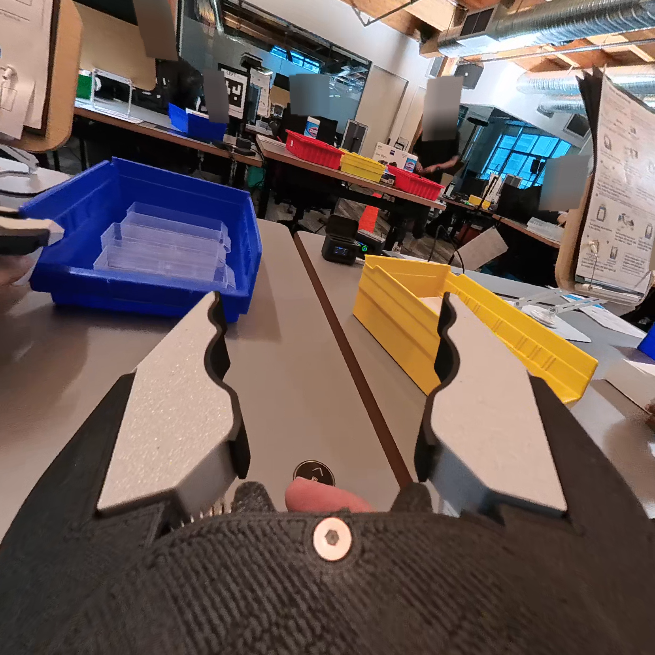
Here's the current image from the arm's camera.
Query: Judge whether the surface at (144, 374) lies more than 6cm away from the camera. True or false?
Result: true
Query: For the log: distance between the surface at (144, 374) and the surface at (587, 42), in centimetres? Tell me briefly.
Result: Roughly 688.8cm in a straight line.
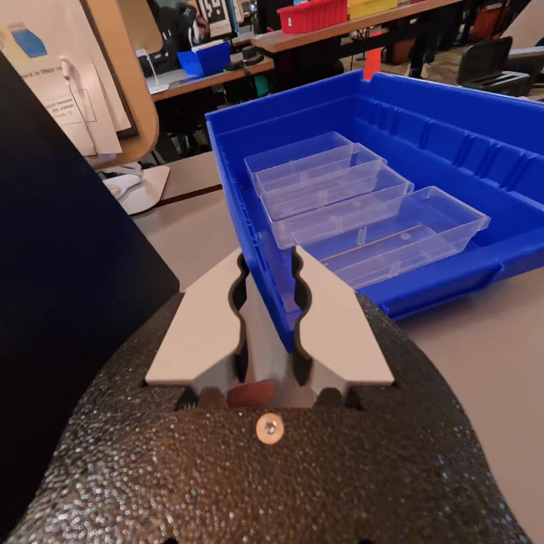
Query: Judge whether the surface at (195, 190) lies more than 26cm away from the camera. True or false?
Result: true
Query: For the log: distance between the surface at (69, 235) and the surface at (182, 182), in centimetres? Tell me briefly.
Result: Roughly 33.6cm in a straight line.
